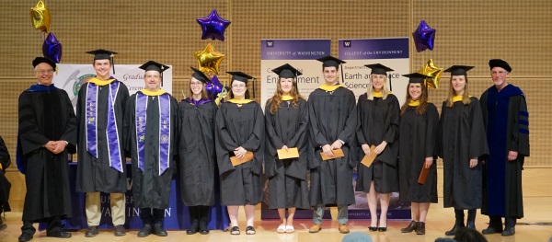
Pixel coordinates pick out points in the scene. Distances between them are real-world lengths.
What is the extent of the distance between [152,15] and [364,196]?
12.4 ft

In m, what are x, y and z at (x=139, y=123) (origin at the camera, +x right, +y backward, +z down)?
(-1.31, -6.39, 0.03)

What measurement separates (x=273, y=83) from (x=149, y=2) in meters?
2.33

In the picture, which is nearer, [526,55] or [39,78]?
[39,78]

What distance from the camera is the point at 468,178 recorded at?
6254 mm

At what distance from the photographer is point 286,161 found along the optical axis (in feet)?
21.2

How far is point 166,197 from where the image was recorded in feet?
20.7

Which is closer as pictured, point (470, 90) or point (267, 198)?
point (267, 198)

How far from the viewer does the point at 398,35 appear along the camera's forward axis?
8.88m

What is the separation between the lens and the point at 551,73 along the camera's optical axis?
352 inches

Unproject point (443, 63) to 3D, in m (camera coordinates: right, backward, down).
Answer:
(2.25, -8.91, -0.76)

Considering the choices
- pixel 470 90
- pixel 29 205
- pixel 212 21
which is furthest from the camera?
pixel 470 90

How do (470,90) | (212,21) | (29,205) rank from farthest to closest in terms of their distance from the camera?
(470,90) → (212,21) → (29,205)

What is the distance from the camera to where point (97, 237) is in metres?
6.23

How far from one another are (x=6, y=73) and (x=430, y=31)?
18.1 ft

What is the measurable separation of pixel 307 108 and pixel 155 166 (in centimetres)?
157

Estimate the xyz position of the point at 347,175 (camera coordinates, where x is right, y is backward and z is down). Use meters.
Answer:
(0.69, -6.45, 0.53)

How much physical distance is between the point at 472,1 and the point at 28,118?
5870mm

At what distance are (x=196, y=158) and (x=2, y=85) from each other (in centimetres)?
383

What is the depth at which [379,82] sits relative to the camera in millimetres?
6578

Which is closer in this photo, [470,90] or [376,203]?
[376,203]

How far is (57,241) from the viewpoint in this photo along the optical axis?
5992 millimetres

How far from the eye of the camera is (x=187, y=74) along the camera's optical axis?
29.3 ft
